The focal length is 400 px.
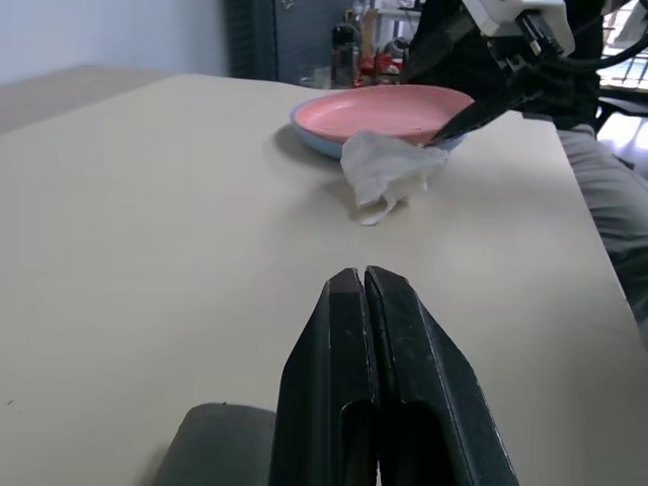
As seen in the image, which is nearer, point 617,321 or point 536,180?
point 617,321

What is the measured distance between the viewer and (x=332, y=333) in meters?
0.069

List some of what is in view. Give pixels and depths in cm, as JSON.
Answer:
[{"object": "blue plate", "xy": [316, 144], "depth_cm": 37.3}]

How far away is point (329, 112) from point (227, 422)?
1.353 feet

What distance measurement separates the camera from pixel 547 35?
25.0 centimetres

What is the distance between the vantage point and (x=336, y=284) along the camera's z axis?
83 millimetres

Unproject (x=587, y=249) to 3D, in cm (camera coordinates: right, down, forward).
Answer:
(18.5, 0.3, 28.1)

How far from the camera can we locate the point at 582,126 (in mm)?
1048

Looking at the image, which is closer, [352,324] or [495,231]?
[352,324]

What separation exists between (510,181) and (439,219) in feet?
0.342

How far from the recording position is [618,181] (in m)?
0.834

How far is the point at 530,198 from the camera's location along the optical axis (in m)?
0.338

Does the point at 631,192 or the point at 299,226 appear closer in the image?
the point at 299,226

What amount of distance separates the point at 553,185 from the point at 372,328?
1.166ft

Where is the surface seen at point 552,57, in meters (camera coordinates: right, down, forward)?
(0.143, -0.119, 0.251)

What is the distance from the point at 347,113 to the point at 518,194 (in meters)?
0.231

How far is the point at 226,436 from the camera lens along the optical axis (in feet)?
0.436

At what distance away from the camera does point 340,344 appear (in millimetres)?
67
